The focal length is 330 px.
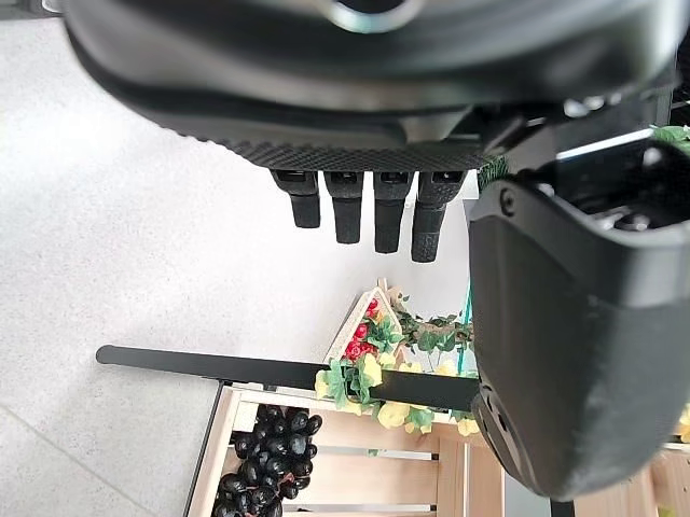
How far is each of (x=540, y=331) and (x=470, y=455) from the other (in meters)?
0.52

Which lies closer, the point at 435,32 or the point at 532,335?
the point at 435,32

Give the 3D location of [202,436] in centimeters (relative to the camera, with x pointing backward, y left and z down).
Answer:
(-70.9, 35.2, 36.4)

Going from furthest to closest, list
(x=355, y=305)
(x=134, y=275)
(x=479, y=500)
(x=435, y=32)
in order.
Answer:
(x=355, y=305) > (x=134, y=275) > (x=479, y=500) > (x=435, y=32)

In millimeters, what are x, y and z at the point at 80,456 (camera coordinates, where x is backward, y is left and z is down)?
(-517, 458, 301)

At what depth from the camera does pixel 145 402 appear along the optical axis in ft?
2.01

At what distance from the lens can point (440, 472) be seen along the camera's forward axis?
0.53 meters

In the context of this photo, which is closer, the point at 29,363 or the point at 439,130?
the point at 439,130

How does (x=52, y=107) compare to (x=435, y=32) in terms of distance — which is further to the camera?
(x=52, y=107)

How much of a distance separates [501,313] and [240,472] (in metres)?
0.39

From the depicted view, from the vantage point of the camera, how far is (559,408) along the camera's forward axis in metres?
0.07

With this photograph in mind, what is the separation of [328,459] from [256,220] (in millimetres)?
672

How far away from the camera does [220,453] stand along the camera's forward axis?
306mm

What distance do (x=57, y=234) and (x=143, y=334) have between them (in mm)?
221

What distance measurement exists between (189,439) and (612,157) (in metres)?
0.84

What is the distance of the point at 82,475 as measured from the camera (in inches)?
20.31

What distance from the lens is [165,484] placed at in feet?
2.06

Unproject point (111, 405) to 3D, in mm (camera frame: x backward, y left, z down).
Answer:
(-564, 440, 237)

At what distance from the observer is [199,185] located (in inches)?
29.90

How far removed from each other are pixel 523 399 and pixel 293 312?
1.00 metres

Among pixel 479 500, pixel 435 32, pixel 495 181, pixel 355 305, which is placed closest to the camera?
pixel 435 32

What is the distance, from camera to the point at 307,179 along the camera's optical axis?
109 mm

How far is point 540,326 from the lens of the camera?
62 millimetres
